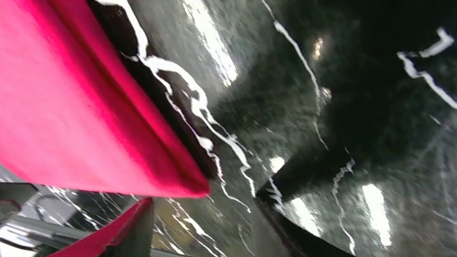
Q1. Does the ray from the fingers go within 0.037 metres of the red t-shirt near 38,96?
A1. No

Q2. Moving forward 0.07 metres along where it's aimed, does the hand stay short of the red t-shirt near 38,96?
A2. No

